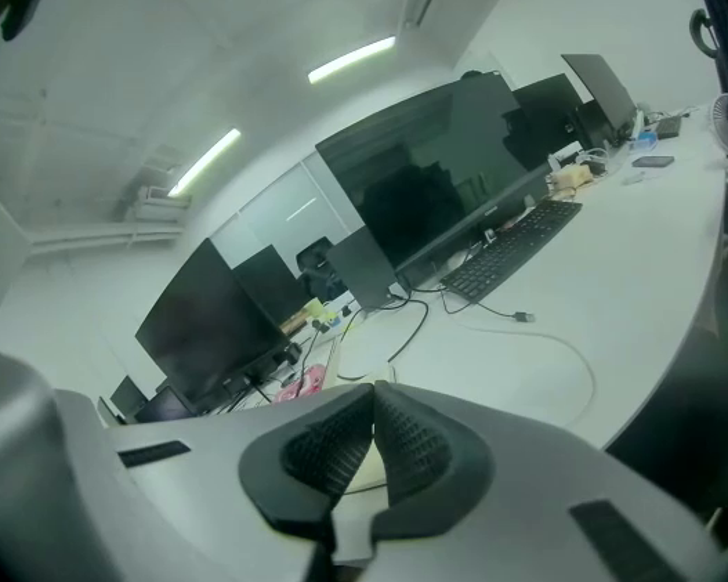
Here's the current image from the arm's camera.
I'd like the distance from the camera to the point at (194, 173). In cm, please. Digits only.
209.6
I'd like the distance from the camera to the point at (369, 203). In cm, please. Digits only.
46.6
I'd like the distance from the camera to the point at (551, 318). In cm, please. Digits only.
24.4
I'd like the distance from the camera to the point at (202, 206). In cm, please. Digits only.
295.5
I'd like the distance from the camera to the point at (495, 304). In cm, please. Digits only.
35.8
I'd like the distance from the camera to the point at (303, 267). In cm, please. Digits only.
170.1
